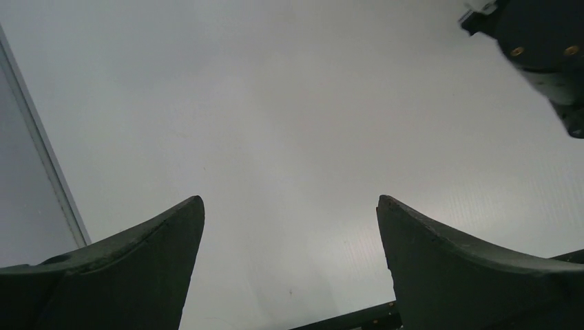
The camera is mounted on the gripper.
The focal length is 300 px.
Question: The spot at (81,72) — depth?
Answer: About 36.4 cm.

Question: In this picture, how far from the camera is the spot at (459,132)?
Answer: That's 35.3 cm.

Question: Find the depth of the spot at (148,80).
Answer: Around 36.1 cm.

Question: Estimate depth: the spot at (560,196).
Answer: Depth: 35.8 cm.

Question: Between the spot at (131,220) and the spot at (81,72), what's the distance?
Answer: Estimated: 19.6 cm.

